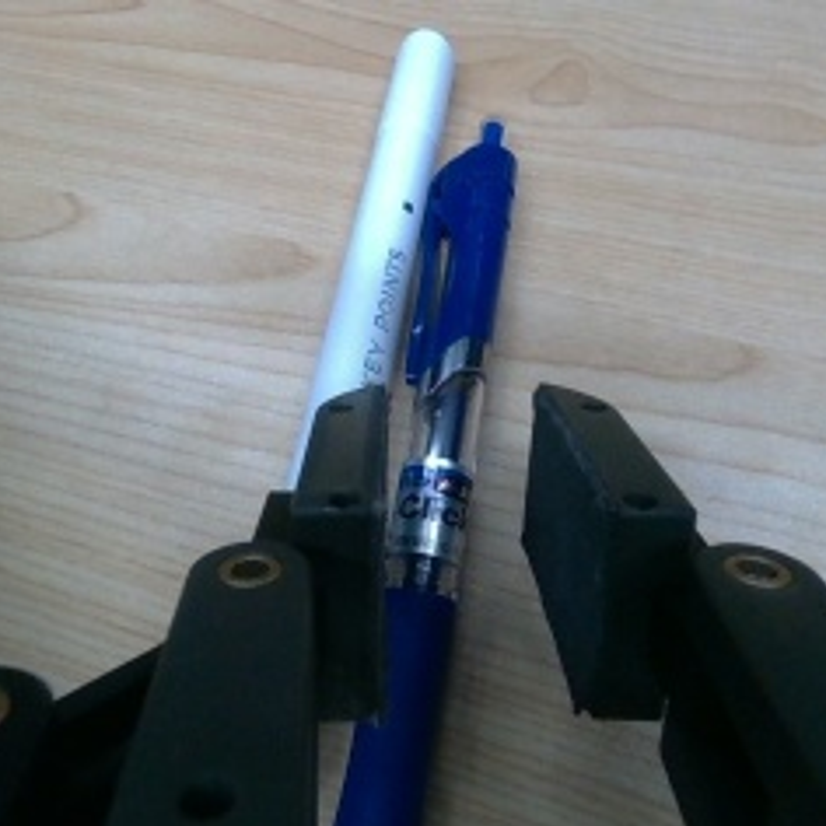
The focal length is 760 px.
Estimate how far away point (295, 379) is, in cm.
13.7
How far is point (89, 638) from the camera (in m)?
0.120
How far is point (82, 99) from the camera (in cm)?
17.2
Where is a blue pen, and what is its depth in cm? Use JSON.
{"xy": [442, 428], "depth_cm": 12.1}
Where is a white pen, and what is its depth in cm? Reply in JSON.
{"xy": [390, 229], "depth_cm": 13.7}
